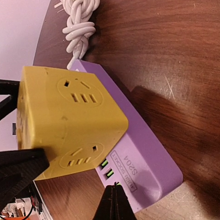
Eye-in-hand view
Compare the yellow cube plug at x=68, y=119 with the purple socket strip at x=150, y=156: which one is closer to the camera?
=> The yellow cube plug, I think.
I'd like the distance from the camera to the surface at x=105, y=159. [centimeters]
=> Close to 11.7 cm.
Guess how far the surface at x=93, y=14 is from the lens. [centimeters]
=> It's 20.3 cm away.
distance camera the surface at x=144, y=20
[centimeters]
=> The depth is 13.2 cm.
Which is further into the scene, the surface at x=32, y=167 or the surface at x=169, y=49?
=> The surface at x=169, y=49, I'd say.
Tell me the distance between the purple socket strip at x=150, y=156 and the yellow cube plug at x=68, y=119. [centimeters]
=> It comes to 5.7 cm.
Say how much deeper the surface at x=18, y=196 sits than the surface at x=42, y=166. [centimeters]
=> 32.4 cm farther.
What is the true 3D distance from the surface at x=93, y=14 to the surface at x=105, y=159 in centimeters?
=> About 20.2 cm, straight-line.
